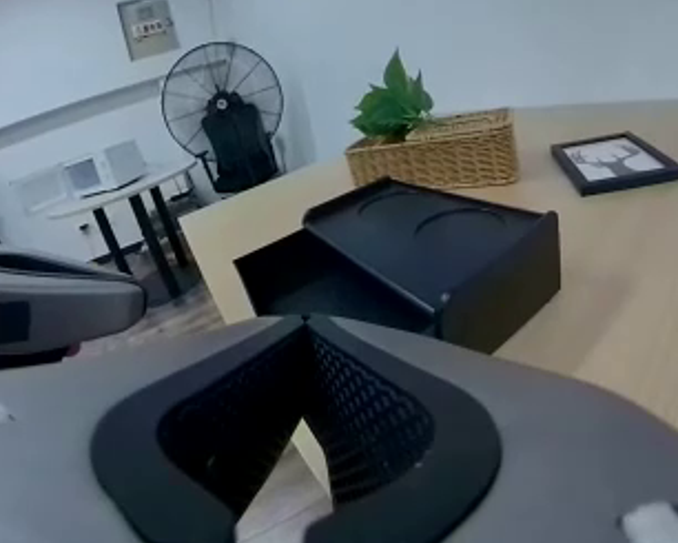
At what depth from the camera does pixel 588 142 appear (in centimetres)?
49.7

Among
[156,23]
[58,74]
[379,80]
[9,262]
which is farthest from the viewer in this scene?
[156,23]

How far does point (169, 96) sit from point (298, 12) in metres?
1.38

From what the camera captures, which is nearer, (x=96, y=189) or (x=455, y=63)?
(x=455, y=63)

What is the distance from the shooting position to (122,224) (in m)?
2.64

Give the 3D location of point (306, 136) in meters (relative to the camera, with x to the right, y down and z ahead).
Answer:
(-0.214, -0.900, 2.114)

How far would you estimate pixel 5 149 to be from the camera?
6.187 feet

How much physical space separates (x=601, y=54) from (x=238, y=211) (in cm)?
99.2

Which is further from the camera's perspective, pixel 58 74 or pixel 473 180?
pixel 58 74

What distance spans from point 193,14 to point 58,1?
124.5 cm

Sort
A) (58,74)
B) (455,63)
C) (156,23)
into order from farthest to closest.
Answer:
(156,23), (58,74), (455,63)

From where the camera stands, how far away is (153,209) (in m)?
2.30

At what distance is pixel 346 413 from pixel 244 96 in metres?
2.77

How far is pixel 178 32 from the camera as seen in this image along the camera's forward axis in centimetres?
222.6

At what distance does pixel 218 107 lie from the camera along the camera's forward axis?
84.49 inches

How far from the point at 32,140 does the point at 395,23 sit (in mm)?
2954

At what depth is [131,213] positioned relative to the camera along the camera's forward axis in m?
2.65

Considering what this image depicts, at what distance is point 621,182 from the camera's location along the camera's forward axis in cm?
36.6

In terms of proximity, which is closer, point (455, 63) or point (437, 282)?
point (437, 282)

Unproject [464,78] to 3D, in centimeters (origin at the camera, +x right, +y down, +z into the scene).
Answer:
(44.5, -62.3, 97.0)

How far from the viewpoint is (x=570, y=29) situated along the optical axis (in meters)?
0.62

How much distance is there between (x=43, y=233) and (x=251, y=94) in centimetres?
221.3

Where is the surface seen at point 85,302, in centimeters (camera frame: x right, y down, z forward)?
(-11.5, 2.2, 13.5)
